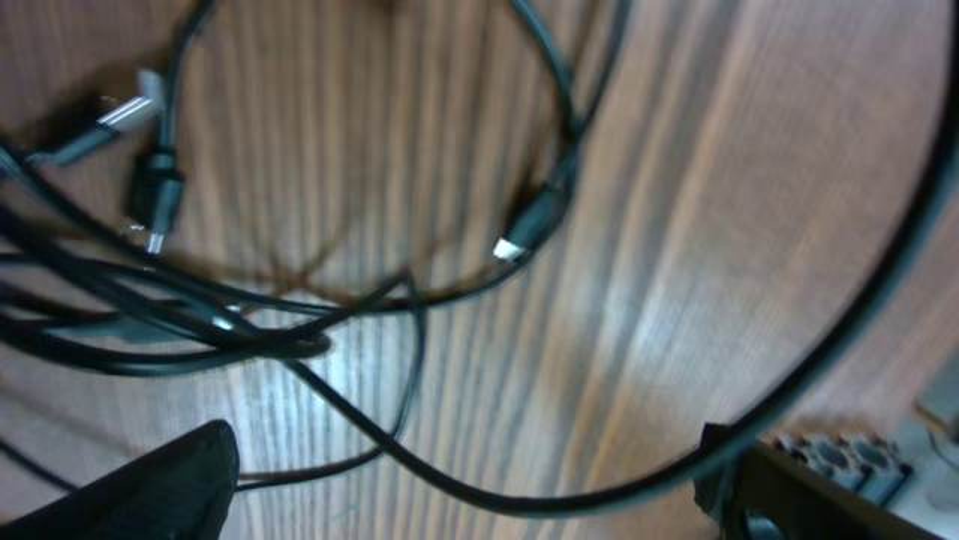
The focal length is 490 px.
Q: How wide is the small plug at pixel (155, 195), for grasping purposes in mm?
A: approximately 14 millimetres
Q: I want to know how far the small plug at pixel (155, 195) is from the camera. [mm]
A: approximately 131 millimetres
